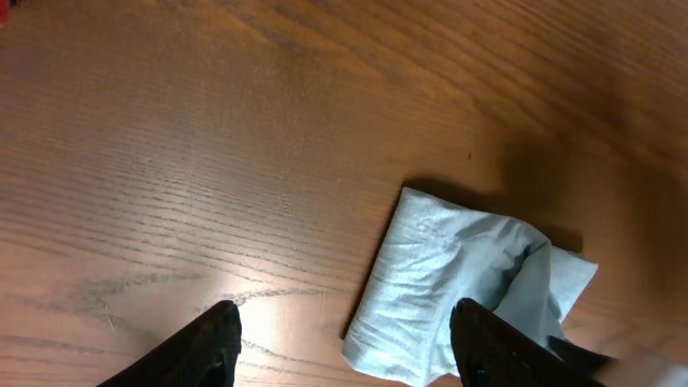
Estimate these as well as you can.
Is the fabric at column 459, row 252 located at the right of the gripper, in this picture? Yes or no? Answer: Yes.
Would moving the gripper 10 cm in its pointing direction leave it still before the fabric at column 459, row 252? Yes or no? Answer: Yes.
